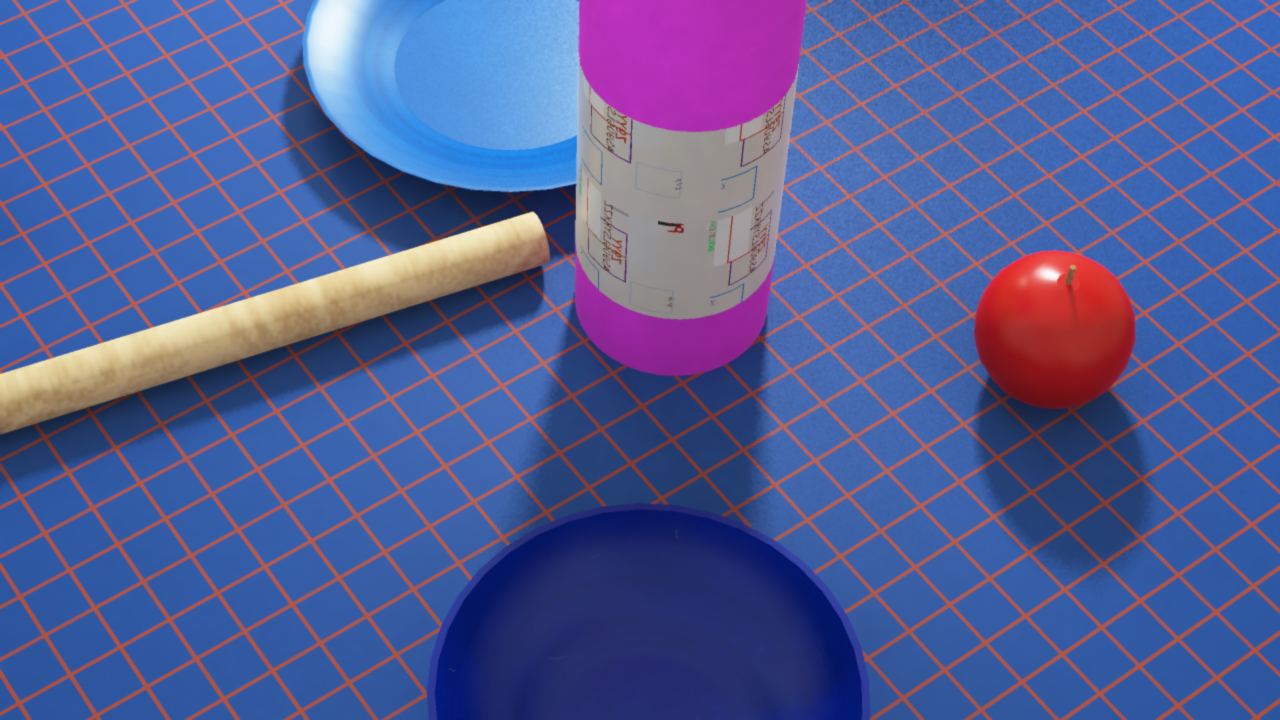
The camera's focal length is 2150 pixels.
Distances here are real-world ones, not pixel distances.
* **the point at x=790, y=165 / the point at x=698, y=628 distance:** 267 mm
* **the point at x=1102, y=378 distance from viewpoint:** 914 mm
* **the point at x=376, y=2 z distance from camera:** 1077 mm
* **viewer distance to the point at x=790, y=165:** 1034 mm
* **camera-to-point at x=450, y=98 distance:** 1049 mm
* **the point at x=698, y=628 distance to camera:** 866 mm
